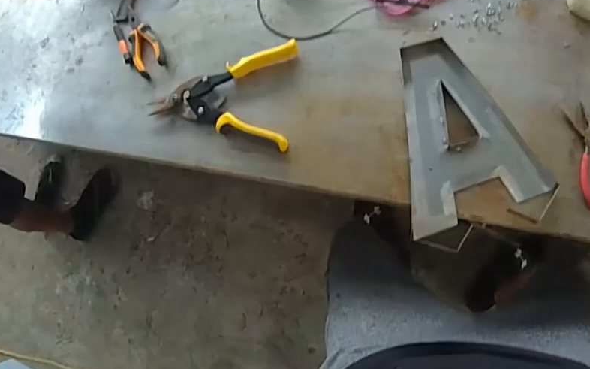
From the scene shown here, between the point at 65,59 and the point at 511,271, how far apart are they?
1.188 meters

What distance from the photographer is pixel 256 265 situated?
4.509 feet

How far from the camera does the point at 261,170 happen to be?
637 mm

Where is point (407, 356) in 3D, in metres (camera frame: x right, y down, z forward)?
(0.131, 0.208, 0.518)

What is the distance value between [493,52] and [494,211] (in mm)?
240

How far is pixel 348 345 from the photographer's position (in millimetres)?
579

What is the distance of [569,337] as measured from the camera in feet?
1.734

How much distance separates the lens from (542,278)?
76.8 cm

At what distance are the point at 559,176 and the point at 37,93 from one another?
0.895 meters

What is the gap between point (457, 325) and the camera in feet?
1.888

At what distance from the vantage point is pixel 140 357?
4.581 feet

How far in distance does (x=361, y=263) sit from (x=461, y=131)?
0.955ft

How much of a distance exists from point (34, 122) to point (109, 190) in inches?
30.93

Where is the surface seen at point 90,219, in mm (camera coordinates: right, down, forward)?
(-726, 107, 1505)

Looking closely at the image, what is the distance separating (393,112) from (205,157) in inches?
10.74

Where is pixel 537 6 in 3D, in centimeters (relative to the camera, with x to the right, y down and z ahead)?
(35.6, -28.4, 60.2)

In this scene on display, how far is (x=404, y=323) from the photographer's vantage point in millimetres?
588

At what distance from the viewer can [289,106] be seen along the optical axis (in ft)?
2.117
